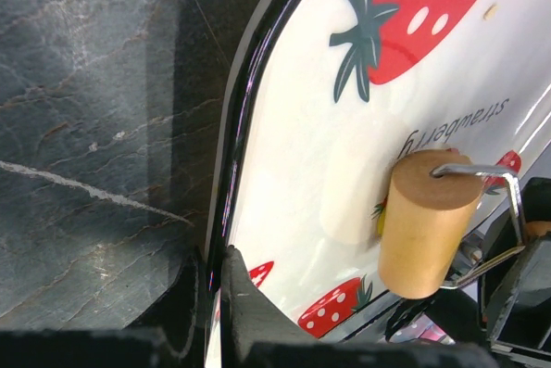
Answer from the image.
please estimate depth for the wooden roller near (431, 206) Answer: 190 mm
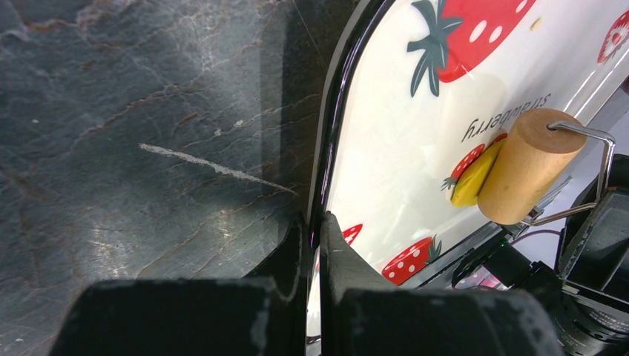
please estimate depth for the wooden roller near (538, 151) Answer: 196 mm
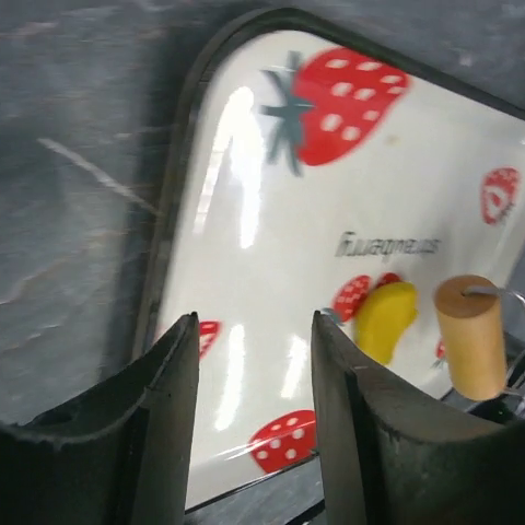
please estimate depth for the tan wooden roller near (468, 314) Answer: 299 mm
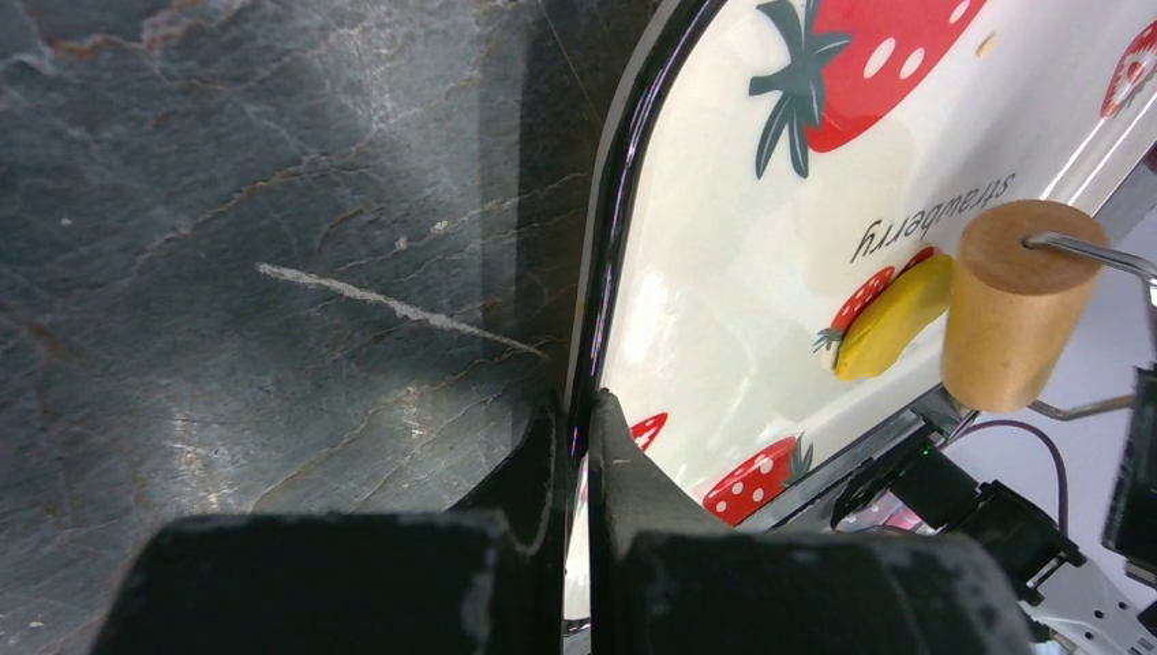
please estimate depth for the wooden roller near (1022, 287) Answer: 193 mm
